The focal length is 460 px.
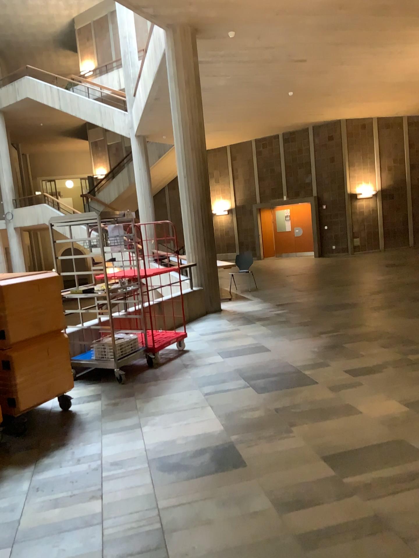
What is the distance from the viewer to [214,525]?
7.79 ft

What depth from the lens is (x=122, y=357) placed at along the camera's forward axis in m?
4.98

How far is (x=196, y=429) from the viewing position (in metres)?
3.52

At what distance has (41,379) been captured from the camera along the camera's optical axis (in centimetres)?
387

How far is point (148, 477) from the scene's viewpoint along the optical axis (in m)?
2.89

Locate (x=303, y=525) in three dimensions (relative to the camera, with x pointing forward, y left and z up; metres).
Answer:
(2.31, -0.46, -1.23)

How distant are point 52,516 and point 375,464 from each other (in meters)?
1.90

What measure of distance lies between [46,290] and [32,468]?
1.43 m

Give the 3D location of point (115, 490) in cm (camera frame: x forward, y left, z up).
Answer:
(277, 57, -127)

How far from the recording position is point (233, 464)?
296 centimetres

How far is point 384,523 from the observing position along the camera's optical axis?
2.28m

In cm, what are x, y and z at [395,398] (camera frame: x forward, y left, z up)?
(372, -148, -97)

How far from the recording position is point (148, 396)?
4.28 metres

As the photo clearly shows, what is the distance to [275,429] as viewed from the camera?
11.1 ft

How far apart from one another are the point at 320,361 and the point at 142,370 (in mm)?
1877

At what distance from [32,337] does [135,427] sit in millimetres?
1110
